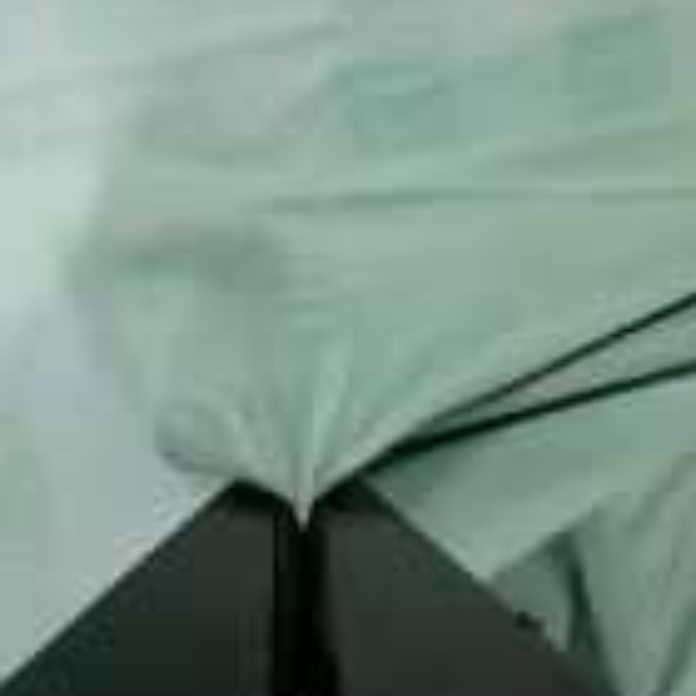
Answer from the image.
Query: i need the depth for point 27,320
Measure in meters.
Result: Point 27,320 lies at roughly 0.356 meters from the camera.
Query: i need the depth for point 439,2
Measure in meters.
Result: Point 439,2 lies at roughly 0.387 meters from the camera.
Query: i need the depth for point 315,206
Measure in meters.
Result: Point 315,206 lies at roughly 0.380 meters from the camera.
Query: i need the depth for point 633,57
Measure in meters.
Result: Point 633,57 lies at roughly 0.405 meters from the camera.
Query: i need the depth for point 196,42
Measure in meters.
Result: Point 196,42 lies at roughly 0.367 meters from the camera.
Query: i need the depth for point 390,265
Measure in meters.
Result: Point 390,265 lies at roughly 0.390 meters from the camera.
